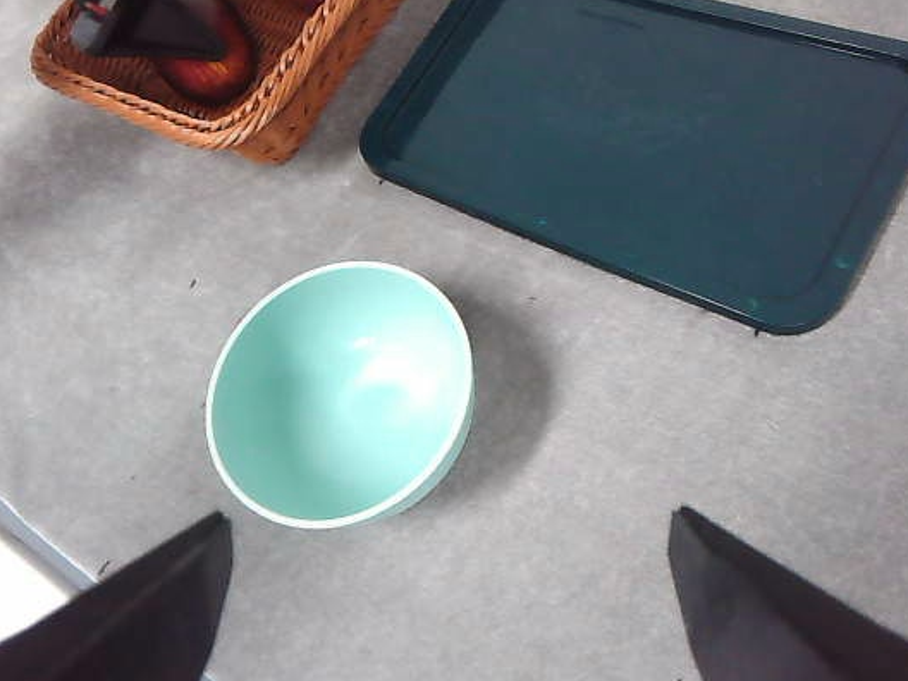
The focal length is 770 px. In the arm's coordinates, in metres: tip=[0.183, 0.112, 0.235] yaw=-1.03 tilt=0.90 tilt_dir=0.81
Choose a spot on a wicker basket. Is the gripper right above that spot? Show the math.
Wicker basket: at (308, 49)
Spot straight below the gripper: (618, 673)
Error right in the image ~ -0.122 m
Error up in the image ~ 0.294 m
Image right, in the arm's axes = (cos(yaw), sin(yaw)) = (cos(-1.03), sin(-1.03)) = (0.515, -0.857)
Image up, in the arm's axes = (-sin(yaw), cos(yaw)) = (0.857, 0.515)
Move = error right * image right + error up * image up = -0.122 * (0.515, -0.857) + 0.294 * (0.857, 0.515) = (0.189, 0.256) m
New position = tip + move = (0.183, 0.112) + (0.189, 0.256) = (0.372, 0.368) m
Distance to move = sqrt(0.189**2 + 0.256**2) = 0.318 m
Lined up (within 0.02 m)? 0.318 >= 0.02, so no
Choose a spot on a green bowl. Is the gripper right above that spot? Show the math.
Green bowl: at (343, 380)
Spot straight below the gripper: (618, 673)
Error right in the image ~ -0.120 m
Error up in the image ~ 0.134 m
Image right, in the arm's axes = (cos(yaw), sin(yaw)) = (cos(-1.03), sin(-1.03)) = (0.515, -0.857)
Image up, in the arm's axes = (-sin(yaw), cos(yaw)) = (0.857, 0.515)
Move = error right * image right + error up * image up = -0.120 * (0.515, -0.857) + 0.134 * (0.857, 0.515) = (0.053, 0.172) m
New position = tip + move = (0.183, 0.112) + (0.053, 0.172) = (0.236, 0.284) m
Distance to move = sqrt(0.053**2 + 0.172**2) = 0.180 m
Lined up (within 0.02 m)? 0.180 >= 0.02, so no
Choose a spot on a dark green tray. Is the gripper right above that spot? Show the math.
Dark green tray: at (714, 152)
Spot straight below the gripper: (618, 673)
Error right in the image ~ 0.070 m
Error up in the image ~ 0.235 m
Image right, in the arm's axes = (cos(yaw), sin(yaw)) = (cos(-1.03), sin(-1.03)) = (0.515, -0.857)
Image up, in the arm's axes = (-sin(yaw), cos(yaw)) = (0.857, 0.515)
Move = error right * image right + error up * image up = 0.070 * (0.515, -0.857) + 0.235 * (0.857, 0.515) = (0.237, 0.061) m
New position = tip + move = (0.183, 0.112) + (0.237, 0.061) = (0.420, 0.173) m
Distance to move = sqrt(0.237**2 + 0.061**2) = 0.245 m
Lined up (within 0.02 m)? 0.245 >= 0.02, so no
